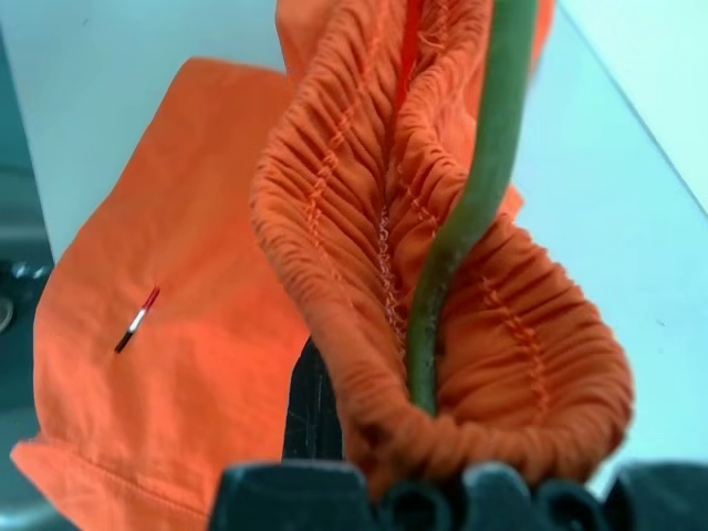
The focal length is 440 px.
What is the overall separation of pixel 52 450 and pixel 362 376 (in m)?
0.245

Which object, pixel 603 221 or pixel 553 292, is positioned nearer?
pixel 553 292

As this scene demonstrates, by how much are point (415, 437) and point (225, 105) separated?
0.979ft

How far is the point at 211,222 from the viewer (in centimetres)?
28.5

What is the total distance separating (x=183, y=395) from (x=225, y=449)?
39mm

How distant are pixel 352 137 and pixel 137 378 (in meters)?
0.215

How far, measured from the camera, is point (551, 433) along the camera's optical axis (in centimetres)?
7.9

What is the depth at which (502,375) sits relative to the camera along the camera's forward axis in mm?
95

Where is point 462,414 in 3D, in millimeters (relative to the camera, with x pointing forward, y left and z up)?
(94, -25, -32)

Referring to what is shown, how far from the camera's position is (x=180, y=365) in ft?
0.835

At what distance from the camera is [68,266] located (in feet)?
0.904

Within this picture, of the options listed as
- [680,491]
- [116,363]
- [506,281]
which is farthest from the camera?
[116,363]

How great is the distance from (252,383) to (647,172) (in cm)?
30.9

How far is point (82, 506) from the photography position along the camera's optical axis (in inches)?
9.13

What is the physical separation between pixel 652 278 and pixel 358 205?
0.279 metres

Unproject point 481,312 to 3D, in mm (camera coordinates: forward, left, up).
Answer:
(95, -29, -11)

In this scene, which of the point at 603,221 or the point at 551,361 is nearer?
the point at 551,361

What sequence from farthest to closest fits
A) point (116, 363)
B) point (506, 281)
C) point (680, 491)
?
point (116, 363), point (506, 281), point (680, 491)

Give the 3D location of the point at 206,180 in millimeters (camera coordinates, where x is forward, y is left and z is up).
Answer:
(296, 96, 56)

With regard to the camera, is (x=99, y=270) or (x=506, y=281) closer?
(x=506, y=281)

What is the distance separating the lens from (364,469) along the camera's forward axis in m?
0.078

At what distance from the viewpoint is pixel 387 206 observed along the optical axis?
108 millimetres

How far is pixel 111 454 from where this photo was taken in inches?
9.48
